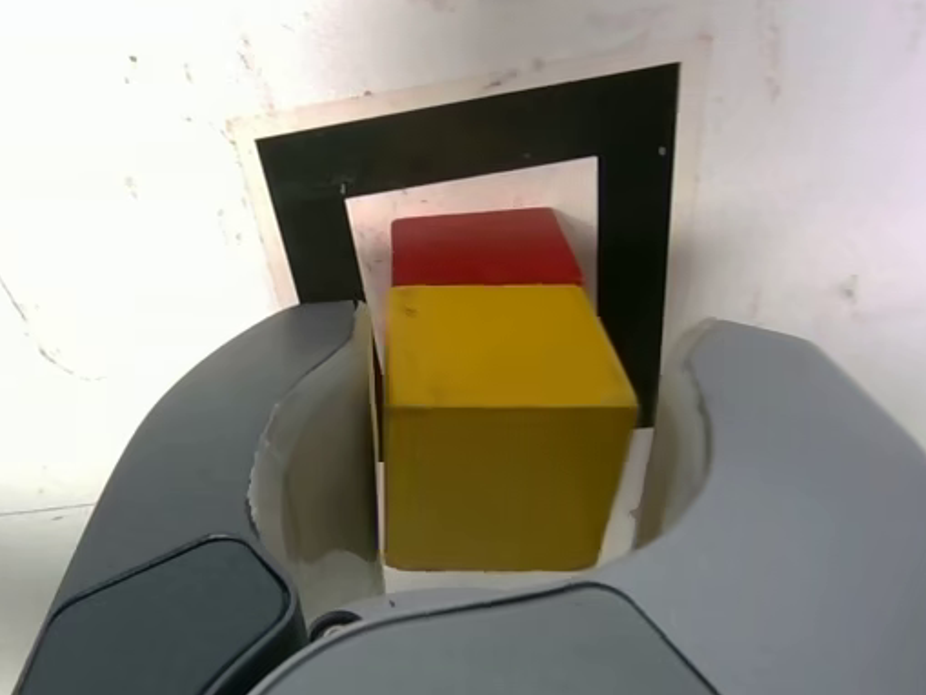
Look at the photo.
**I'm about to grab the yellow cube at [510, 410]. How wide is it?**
3.9 centimeters

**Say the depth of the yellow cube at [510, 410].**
11.1 centimeters

